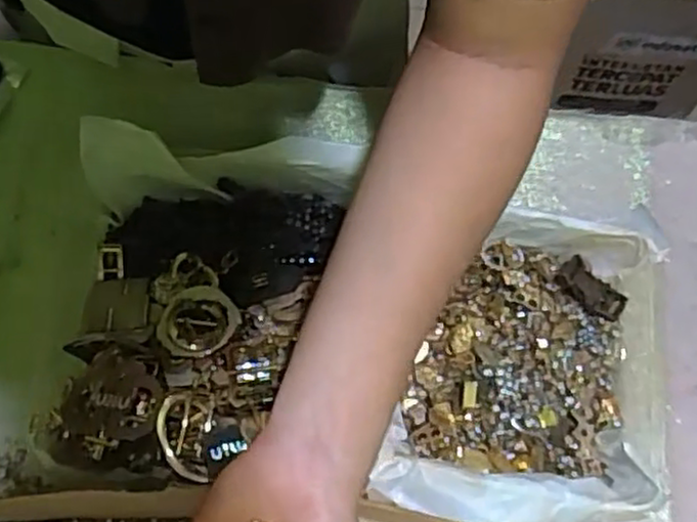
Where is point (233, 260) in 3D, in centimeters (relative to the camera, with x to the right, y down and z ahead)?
(-7.2, 0.0, 46.1)

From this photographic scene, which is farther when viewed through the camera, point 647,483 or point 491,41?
point 647,483

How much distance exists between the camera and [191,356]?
43.1 centimetres

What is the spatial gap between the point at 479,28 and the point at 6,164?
13.93 inches

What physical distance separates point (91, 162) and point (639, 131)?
38.5 centimetres

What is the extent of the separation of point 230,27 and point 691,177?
358mm

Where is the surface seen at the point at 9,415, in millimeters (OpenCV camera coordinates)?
(-214, 98, 459)

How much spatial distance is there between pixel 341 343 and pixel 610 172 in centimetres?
30.3

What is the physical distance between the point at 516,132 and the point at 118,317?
0.261 metres

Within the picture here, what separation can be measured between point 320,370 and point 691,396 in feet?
0.959

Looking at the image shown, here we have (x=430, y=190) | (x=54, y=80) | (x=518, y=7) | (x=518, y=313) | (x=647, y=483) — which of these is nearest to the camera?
(x=518, y=7)

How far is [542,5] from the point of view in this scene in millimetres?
295

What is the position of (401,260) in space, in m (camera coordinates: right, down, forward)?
(0.024, 0.000, 0.331)

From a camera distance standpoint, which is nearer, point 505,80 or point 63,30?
point 505,80

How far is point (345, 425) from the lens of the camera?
328 mm

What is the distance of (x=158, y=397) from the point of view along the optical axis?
39.5cm

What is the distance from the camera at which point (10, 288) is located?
484 millimetres

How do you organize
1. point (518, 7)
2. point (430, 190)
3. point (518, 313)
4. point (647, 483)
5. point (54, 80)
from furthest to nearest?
point (54, 80)
point (518, 313)
point (647, 483)
point (430, 190)
point (518, 7)

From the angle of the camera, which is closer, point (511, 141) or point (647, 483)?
point (511, 141)

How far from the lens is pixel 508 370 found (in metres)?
0.445

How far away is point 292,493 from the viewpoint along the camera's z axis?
12.63 inches

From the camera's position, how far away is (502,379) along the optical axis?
17.44 inches

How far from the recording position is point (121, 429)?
0.386 metres
